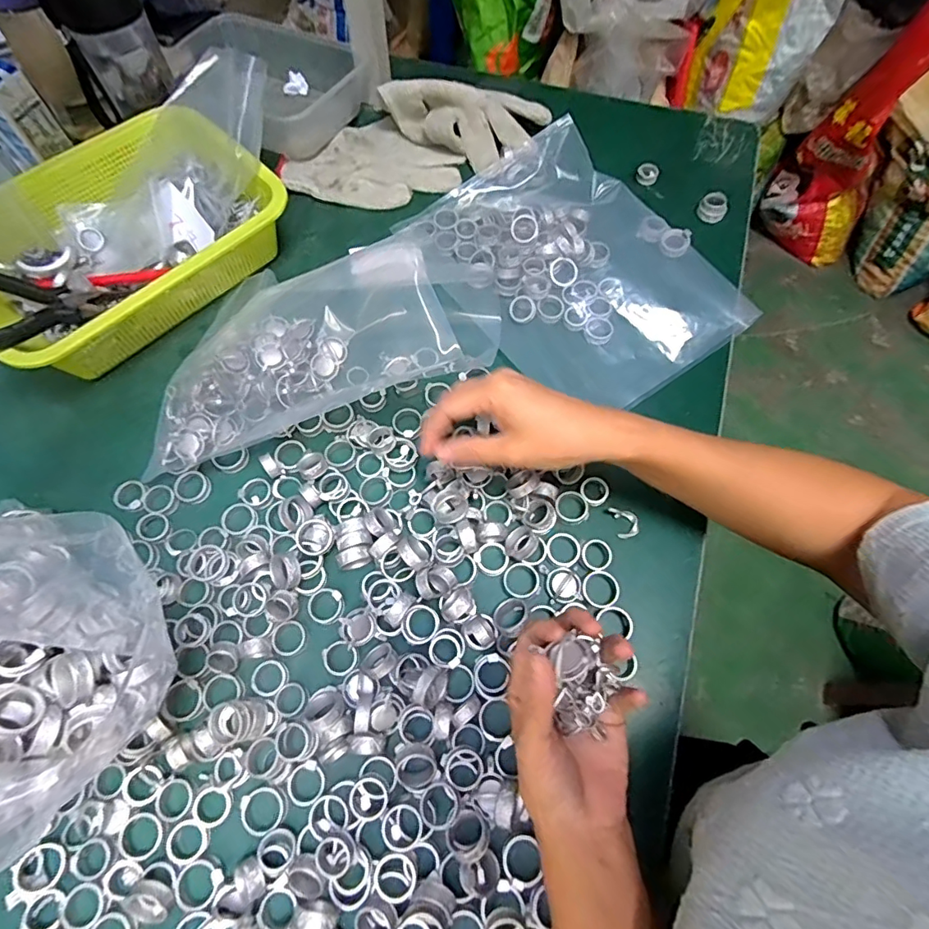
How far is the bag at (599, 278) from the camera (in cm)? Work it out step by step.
Edge pixels: (487, 170), (674, 380)
Physical span ~ 27.2 cm
Span in the image = sqrt((674 - 487)**2 + (380 - 170)**2) = 281 px
Focal length ~ 520 px
Distance from the camera = focal length * physical span / span in the image = 520 * 27.2 / 281 = 50.3 cm
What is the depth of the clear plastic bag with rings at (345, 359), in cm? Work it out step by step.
Edge pixels: (158, 418), (497, 298)
Physical span ~ 32.7 cm
Span in the image = sqrt((497 - 158)**2 + (418 - 298)**2) = 360 px
Distance from the camera = focal length * physical span / span in the image = 520 * 32.7 / 360 = 47.2 cm
